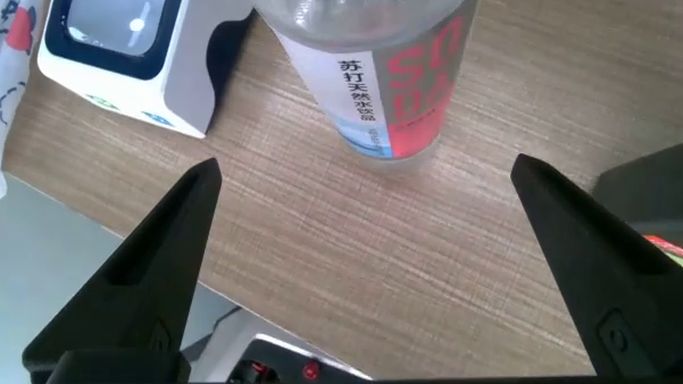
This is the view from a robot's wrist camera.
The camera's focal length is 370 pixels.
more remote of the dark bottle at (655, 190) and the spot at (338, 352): spot at (338, 352)
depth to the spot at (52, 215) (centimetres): 105.3
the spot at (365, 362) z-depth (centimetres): 21.4
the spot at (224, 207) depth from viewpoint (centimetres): 24.0
